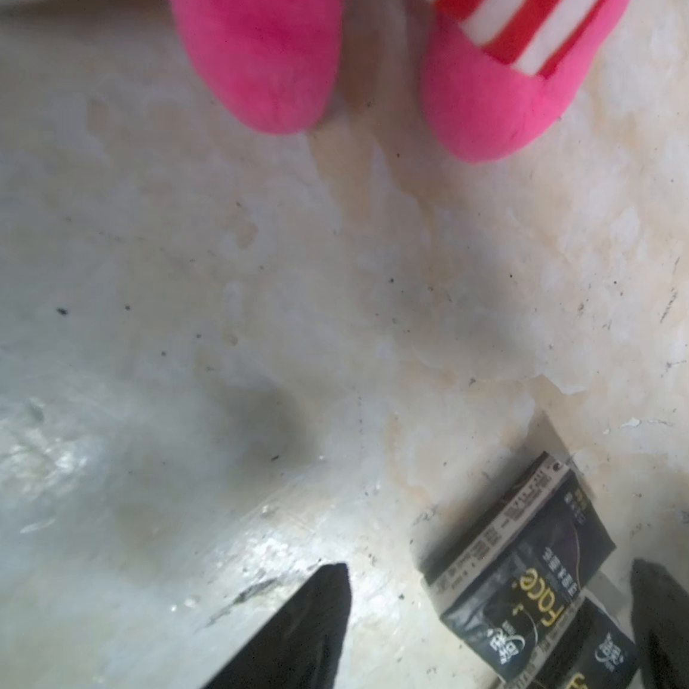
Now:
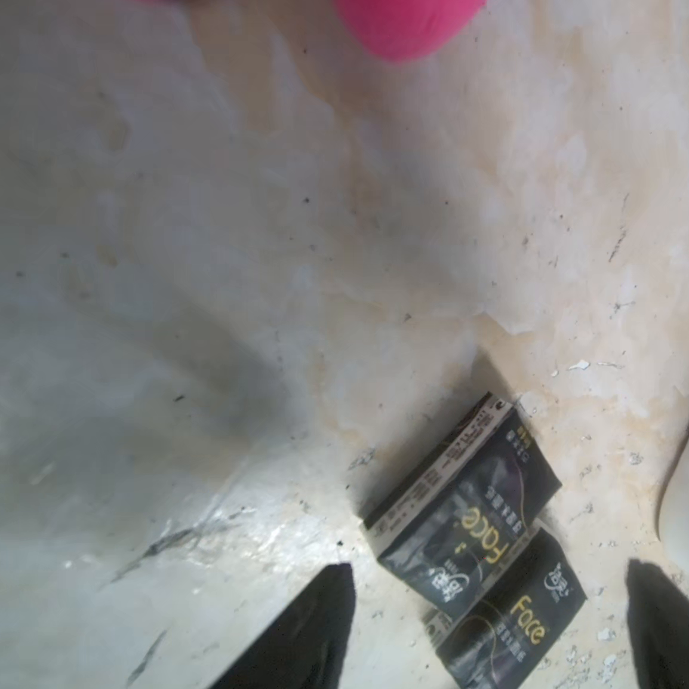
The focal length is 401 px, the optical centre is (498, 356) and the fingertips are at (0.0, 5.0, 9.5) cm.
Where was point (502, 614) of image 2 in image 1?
out of view
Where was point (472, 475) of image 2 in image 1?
[531, 537]
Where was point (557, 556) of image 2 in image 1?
[607, 627]
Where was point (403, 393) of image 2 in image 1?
[465, 452]
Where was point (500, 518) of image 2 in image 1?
[556, 580]
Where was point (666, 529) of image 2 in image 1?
out of view
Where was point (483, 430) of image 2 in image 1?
[541, 491]
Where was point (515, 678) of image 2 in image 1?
out of view
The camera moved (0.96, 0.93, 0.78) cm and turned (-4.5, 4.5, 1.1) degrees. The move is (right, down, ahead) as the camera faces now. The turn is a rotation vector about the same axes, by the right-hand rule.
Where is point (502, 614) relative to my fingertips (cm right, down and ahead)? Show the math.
In image 1: out of view, so can't triangulate
Depth ≈ 15.5 cm
Right of the camera ≈ 0.2 cm
Down from the camera ≈ 9.4 cm
From the fingertips = (right, down, depth) - fingertips = (0.2, 9.4, 15.5) - (0.0, 5.0, 9.5) = (0.2, 4.4, 6.0) cm
Between the fingers? no
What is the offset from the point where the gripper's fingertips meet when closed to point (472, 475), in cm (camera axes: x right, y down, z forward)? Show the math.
In image 1: (531, 537)
Lens distortion: small
Without the rotation = (531, 537) rotated by (4.5, -4.5, -1.1) degrees = (502, 499)
Parallax in x = 502 - 472 = 30 px
Pixels from centre = 502 - 498 = 4 px
Depth = (focal length × move right - pixels from centre × move ahead) / parallax = (401 × 0.96 - 4 × 0.78) / 30 = (384.96 - 3.12) / 30 = 381.84 / 30 = 12.7 cm
Right of the camera ≈ -0.8 cm
Down from the camera ≈ 3.5 cm
From the fingertips = (right, down, depth) - fingertips = (-0.8, 3.5, 12.7) - (0.0, 5.0, 9.5) = (-0.8, -1.5, 3.2) cm
Between the fingers? no
